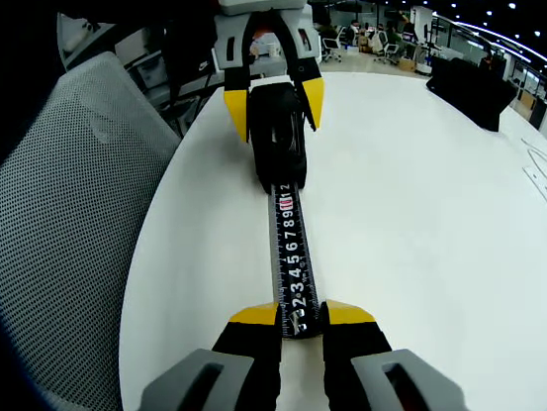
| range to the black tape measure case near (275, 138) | 15.6 centimeters |
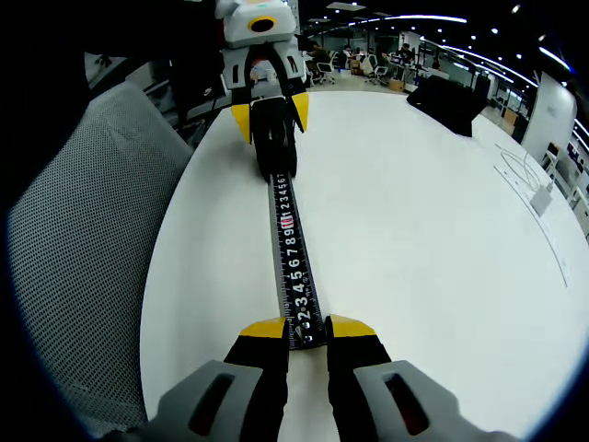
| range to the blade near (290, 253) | 14.9 centimeters |
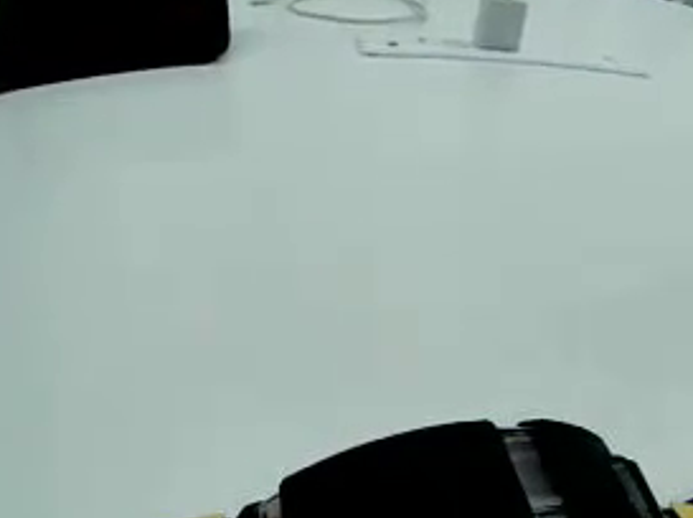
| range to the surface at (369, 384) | 18.3 centimeters |
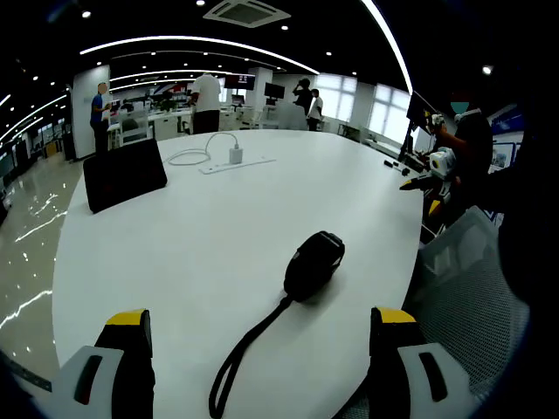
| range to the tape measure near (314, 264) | 20.1 centimeters |
